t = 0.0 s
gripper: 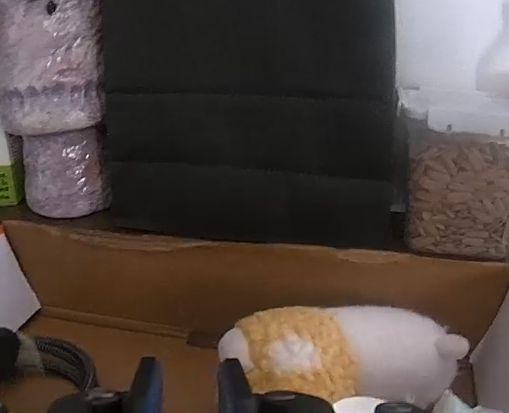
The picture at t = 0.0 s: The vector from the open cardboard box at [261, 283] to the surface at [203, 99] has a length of 20.4 cm.
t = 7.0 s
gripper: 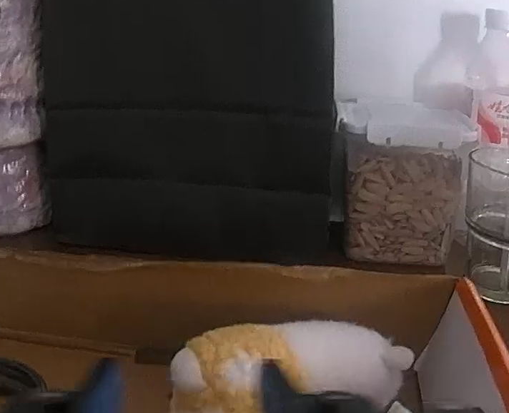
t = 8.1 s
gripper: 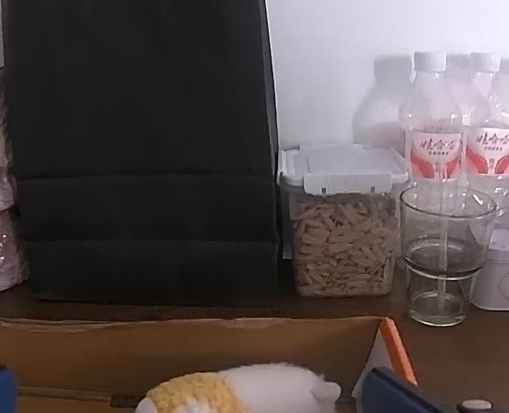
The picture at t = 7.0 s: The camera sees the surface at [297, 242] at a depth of 45.2 cm.
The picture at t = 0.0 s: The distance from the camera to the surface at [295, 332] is 22.7 cm.
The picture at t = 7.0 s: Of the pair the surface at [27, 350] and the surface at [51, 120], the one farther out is the surface at [51, 120].
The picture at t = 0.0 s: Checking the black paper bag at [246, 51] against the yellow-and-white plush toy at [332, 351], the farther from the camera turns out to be the black paper bag.
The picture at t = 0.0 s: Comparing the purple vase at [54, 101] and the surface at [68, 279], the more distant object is the purple vase at [54, 101].
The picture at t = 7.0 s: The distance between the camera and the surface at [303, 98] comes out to 41.1 cm.
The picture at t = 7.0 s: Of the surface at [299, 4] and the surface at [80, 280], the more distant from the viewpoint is the surface at [299, 4].
